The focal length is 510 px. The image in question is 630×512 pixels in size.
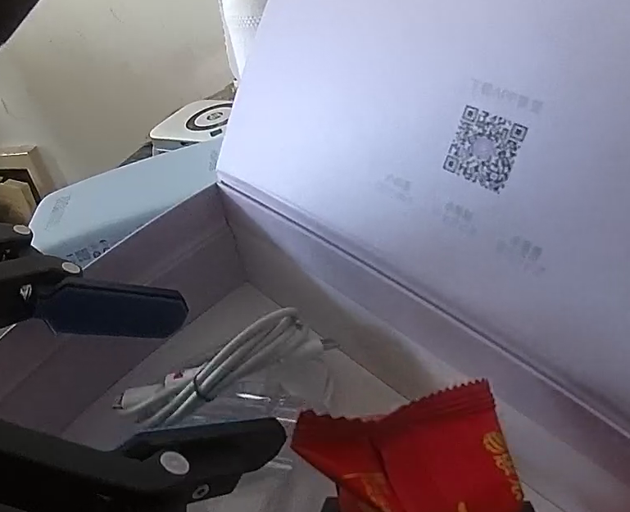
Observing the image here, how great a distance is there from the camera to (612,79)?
0.096 m

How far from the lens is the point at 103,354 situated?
0.197m

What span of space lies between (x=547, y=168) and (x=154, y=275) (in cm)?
15.4

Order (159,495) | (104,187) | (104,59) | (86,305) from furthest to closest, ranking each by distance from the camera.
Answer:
(104,59)
(104,187)
(86,305)
(159,495)

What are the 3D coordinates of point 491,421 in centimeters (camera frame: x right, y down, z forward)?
(3.8, 3.5, 9.9)

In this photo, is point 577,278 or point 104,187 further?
point 104,187

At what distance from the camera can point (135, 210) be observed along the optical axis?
262mm

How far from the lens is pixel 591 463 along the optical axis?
0.110 m

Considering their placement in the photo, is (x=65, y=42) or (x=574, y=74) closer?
(x=574, y=74)

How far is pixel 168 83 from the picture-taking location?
51.2 centimetres

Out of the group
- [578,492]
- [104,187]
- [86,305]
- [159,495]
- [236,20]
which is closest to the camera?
[159,495]

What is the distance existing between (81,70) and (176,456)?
606mm

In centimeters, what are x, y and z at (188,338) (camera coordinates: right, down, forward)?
(-5.7, 3.4, 21.7)

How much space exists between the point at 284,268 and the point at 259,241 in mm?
16

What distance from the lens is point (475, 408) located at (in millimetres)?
102

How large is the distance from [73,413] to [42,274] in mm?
81

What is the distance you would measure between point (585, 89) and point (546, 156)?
1.9 centimetres

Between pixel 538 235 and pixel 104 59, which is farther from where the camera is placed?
pixel 104 59

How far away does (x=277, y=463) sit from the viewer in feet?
0.541

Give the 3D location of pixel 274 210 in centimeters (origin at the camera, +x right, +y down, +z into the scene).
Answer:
(-1.5, -1.7, 18.3)

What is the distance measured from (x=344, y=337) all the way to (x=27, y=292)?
0.114 metres

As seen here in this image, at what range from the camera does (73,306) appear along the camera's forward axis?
0.495ft

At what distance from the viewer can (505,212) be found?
11.8 cm
